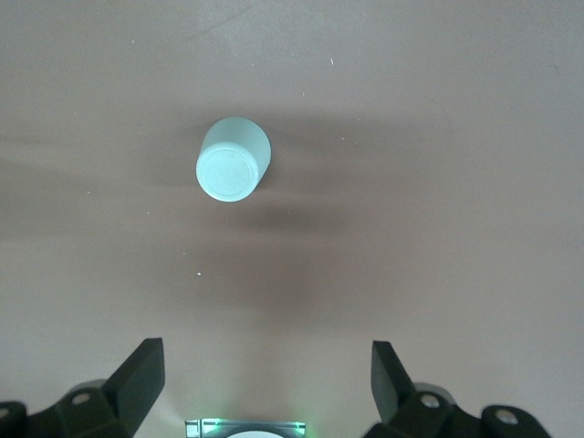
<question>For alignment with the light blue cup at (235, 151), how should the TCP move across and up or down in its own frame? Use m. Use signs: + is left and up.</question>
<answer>0.039, 0.103</answer>
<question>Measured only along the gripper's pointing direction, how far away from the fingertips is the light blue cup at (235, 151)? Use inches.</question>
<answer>6.2</answer>
